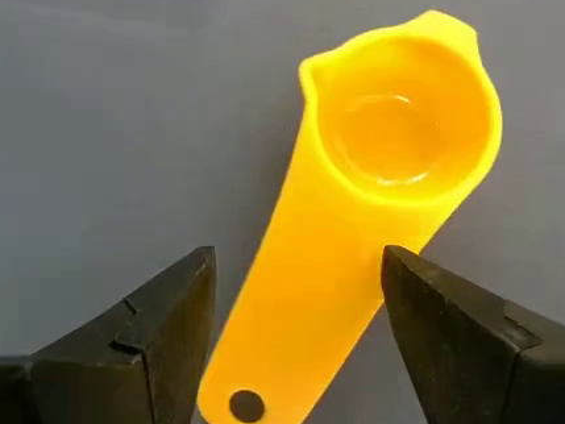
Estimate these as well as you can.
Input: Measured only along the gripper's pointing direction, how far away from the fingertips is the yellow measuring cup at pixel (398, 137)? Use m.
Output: 0.029
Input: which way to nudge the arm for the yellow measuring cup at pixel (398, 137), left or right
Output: right
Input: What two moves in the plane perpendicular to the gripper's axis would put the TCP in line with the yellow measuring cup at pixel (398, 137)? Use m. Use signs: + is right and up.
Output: [0.027, 0.028]
